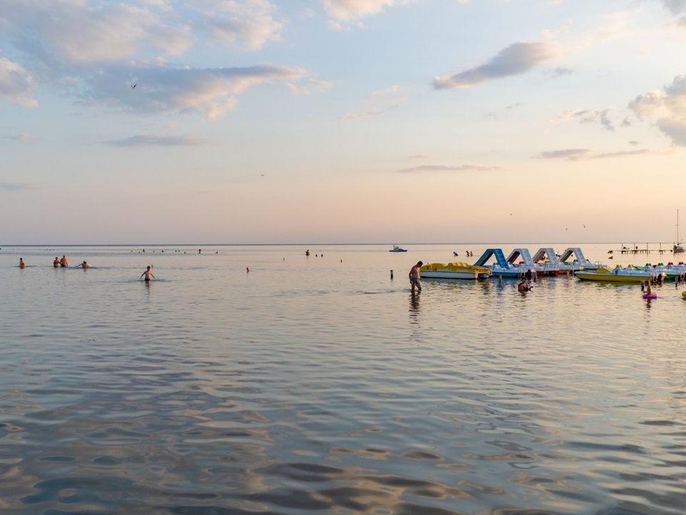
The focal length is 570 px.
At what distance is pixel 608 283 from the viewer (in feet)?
190

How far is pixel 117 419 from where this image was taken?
11209 millimetres

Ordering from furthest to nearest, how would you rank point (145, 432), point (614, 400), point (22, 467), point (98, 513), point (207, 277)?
point (207, 277), point (614, 400), point (145, 432), point (22, 467), point (98, 513)

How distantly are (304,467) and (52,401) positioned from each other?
6873 mm

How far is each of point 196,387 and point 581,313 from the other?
23885 mm

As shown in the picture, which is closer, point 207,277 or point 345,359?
point 345,359

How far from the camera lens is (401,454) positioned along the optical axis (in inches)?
369

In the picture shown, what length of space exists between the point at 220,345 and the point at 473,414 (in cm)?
1099

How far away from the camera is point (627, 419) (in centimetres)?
1147

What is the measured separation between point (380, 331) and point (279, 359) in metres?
7.31

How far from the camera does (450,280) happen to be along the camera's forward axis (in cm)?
6105

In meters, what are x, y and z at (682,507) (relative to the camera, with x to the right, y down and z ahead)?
(4.38, 3.22, 7.53)

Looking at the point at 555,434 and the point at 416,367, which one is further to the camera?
the point at 416,367

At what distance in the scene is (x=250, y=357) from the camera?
17982 mm

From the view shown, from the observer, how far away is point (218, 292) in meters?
44.9

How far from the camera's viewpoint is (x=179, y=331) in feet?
77.0

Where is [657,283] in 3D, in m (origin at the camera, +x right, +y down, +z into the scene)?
(31.59, 2.59, 58.33)

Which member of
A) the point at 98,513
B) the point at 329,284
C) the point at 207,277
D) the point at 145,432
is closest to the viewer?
the point at 98,513

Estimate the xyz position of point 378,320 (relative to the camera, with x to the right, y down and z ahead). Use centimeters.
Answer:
(169, 306, 2783)

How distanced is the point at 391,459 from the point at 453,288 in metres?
42.3

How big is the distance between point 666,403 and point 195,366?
39.2 ft

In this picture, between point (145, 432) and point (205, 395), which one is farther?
point (205, 395)

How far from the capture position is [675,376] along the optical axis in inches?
616
